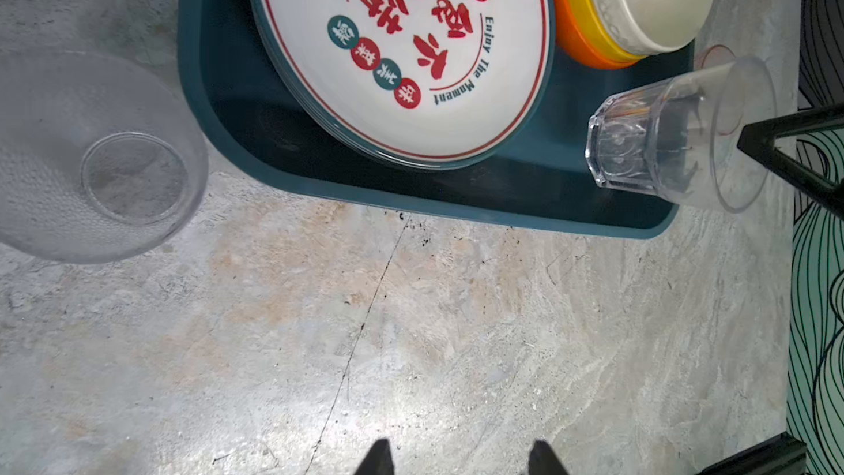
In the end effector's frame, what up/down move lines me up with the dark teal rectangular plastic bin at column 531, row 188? down by 29 millimeters
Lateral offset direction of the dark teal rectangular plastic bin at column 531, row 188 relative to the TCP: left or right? right
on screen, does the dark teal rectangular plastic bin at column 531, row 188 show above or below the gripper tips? above
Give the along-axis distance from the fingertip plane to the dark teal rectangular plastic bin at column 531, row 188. around 255 millimeters
